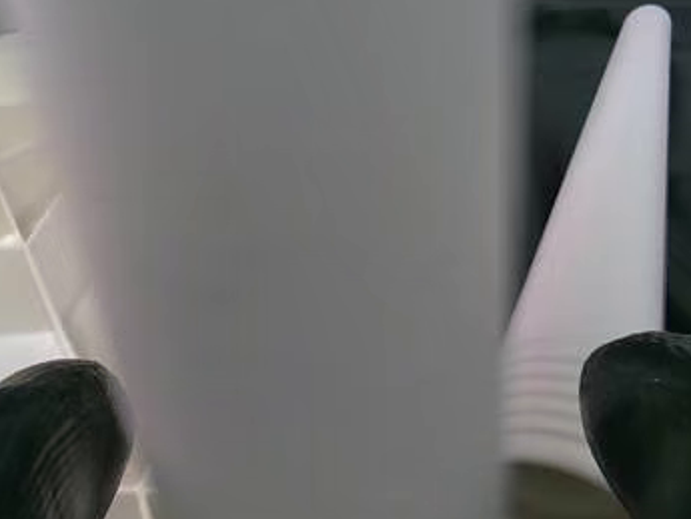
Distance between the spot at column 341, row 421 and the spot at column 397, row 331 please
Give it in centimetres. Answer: 0.9 cm.
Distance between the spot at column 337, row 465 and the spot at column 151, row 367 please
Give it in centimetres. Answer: 1.9 cm.
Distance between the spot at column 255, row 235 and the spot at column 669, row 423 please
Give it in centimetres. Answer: 4.8 cm.
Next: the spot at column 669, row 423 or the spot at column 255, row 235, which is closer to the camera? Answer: The spot at column 255, row 235.
